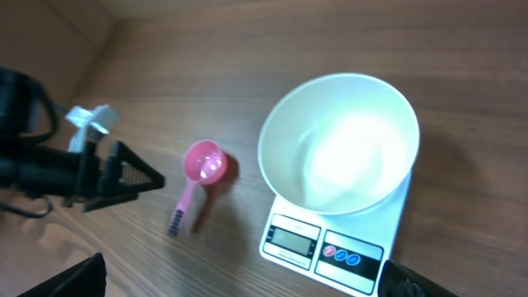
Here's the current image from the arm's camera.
(1) how much further does the gripper need to advance to be level with the scoop at pixel (205, 159)
[cm] Format: JSON
Solution: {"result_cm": 39.8}
(2) how much further does the gripper need to advance to be level with the scale at pixel (334, 247)
[cm] Format: JSON
Solution: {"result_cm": 21.0}
(3) Can you see if the scoop at pixel (205, 159) is left of the fingertips? Format: JSON
Solution: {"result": true}
(4) What lateral offset separates the scale at pixel (334, 247) from the gripper's fingertips? [cm] Format: JSON Positive means right.
Solution: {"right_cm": 10.8}
